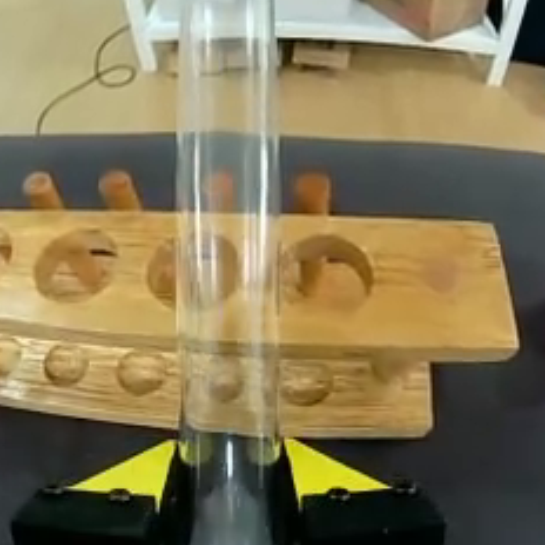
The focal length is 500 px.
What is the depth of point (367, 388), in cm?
16.6
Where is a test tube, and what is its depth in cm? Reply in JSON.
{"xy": [224, 123], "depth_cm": 9.9}
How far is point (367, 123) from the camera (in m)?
1.333
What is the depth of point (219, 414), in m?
0.095
